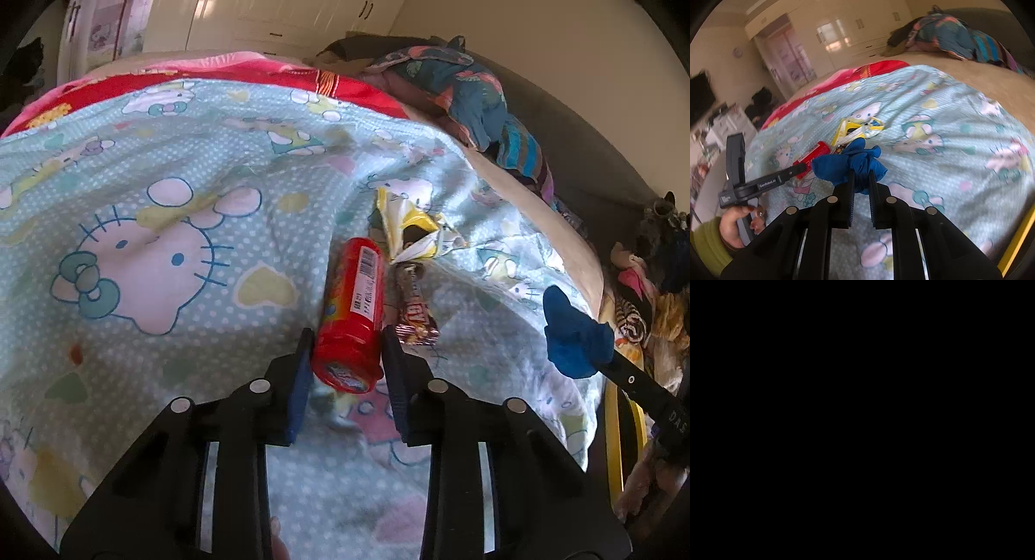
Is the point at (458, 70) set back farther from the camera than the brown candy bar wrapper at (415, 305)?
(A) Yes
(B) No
A
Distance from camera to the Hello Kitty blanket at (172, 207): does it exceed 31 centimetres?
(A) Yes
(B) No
B
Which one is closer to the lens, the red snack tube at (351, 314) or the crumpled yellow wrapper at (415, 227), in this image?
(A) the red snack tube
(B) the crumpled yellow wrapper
A
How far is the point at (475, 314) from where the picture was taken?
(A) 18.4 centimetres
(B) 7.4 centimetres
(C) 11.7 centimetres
A
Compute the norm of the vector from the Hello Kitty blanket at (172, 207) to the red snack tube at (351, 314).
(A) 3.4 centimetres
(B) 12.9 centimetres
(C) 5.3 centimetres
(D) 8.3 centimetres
B
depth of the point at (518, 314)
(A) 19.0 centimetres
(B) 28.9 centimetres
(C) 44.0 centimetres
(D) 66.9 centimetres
A
